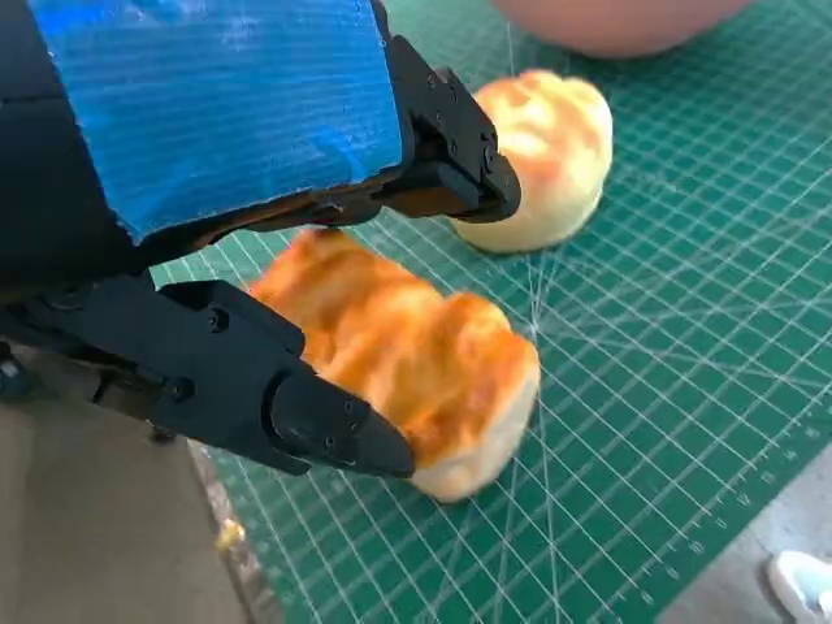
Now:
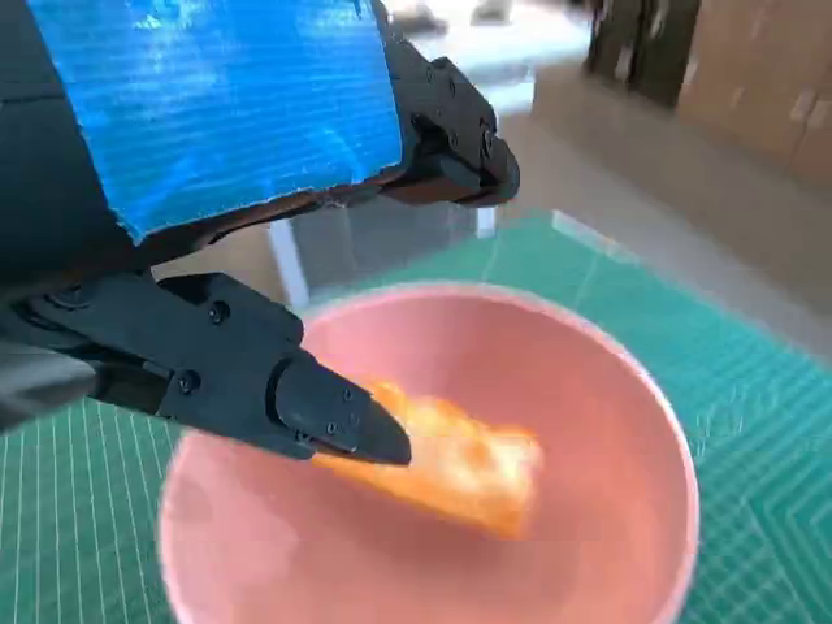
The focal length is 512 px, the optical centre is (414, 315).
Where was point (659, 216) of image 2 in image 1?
out of view
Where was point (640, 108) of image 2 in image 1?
out of view
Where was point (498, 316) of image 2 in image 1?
out of view
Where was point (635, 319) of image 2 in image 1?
out of view
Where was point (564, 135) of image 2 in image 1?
out of view
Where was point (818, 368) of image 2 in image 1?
out of view
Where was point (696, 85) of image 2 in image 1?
out of view
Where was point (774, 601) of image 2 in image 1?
out of view
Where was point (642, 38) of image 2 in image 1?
out of view
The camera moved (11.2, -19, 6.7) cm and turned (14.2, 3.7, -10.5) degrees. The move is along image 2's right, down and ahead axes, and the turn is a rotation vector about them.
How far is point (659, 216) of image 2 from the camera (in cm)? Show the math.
Match in image 1: out of view, so can't triangulate
Depth by eye: about 175.0 cm
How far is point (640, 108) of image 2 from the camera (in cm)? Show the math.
Match in image 1: out of view, so can't triangulate
Depth by eye: about 251.5 cm
